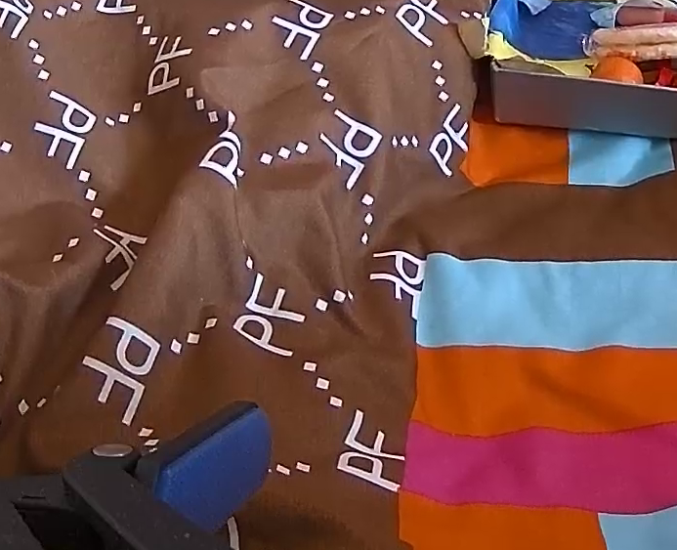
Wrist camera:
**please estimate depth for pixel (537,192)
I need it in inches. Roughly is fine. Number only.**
15

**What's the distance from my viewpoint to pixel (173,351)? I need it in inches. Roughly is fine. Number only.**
11

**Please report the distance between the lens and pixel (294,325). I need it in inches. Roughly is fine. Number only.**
12

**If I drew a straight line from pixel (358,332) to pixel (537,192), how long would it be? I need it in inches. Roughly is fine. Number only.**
6

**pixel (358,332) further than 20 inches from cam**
no

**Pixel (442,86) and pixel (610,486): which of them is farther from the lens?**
pixel (442,86)

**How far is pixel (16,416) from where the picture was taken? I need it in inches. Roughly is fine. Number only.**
10

